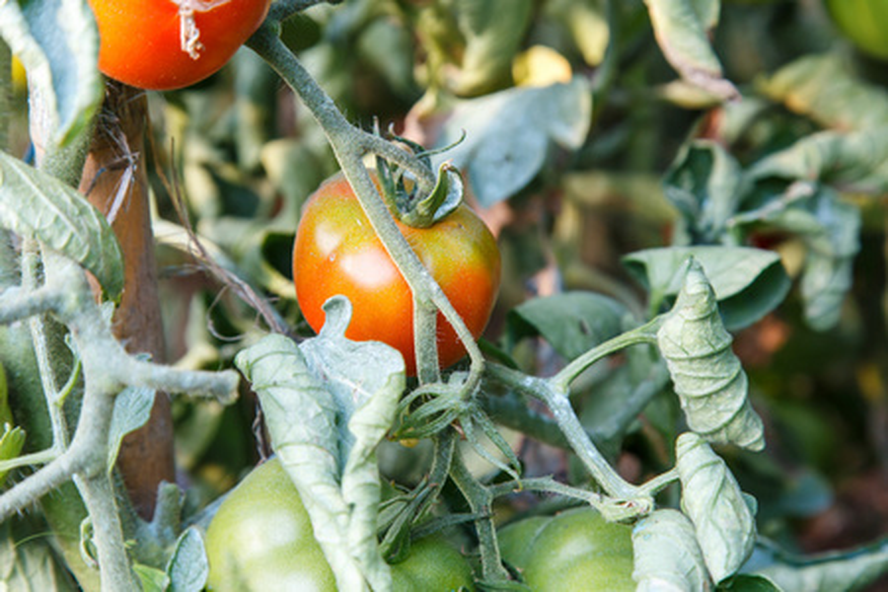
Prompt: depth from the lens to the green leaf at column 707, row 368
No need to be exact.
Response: The depth is 17 inches.

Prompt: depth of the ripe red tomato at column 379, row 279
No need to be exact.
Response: The depth is 17 inches.

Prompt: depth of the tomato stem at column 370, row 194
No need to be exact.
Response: The depth is 16 inches.

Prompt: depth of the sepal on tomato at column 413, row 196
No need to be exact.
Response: The depth is 17 inches.

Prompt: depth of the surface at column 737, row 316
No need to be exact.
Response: The depth is 22 inches.

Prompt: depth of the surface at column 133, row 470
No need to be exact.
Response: The depth is 19 inches.

